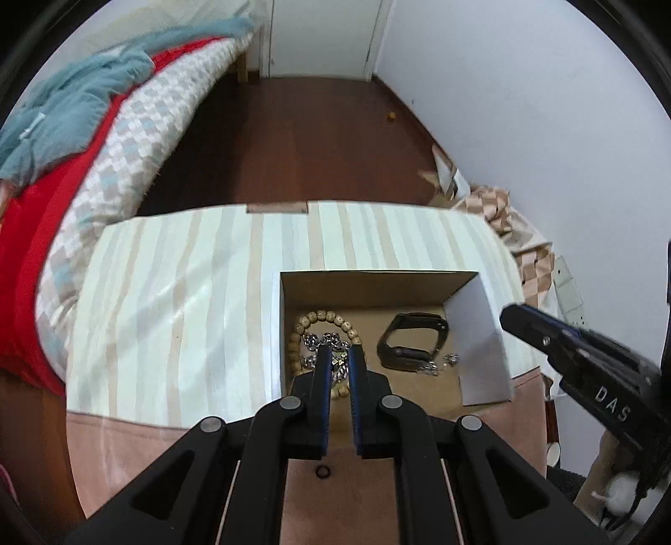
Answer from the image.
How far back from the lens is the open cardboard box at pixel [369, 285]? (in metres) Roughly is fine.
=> Approximately 0.20 m.
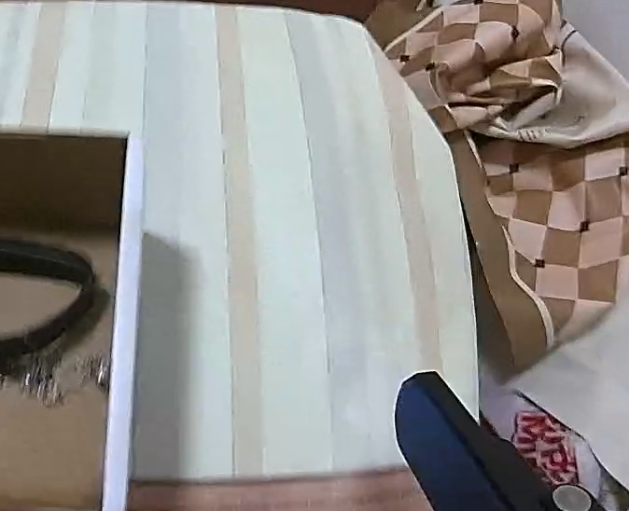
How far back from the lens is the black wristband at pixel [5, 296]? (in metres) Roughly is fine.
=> Approximately 0.20 m.
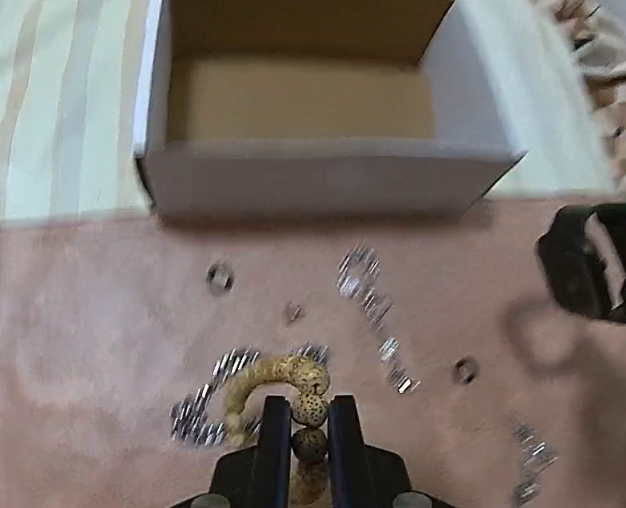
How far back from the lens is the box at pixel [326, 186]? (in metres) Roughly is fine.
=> Approximately 0.23 m.
